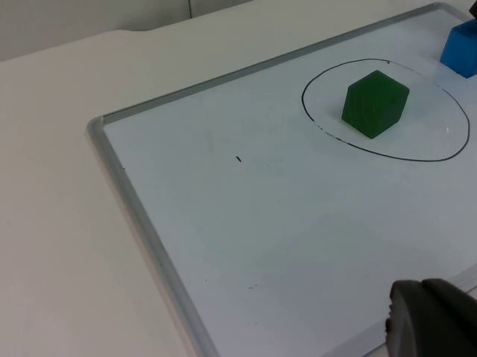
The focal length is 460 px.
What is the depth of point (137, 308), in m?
0.408
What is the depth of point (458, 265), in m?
0.431
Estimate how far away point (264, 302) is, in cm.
41.0
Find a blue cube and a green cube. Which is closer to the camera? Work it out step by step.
Blue cube: pixel (460, 46), depth ≈ 60.8 cm
Green cube: pixel (374, 104), depth ≈ 51.2 cm
Compare the depths: 51.2 < 60.8
Answer: green cube
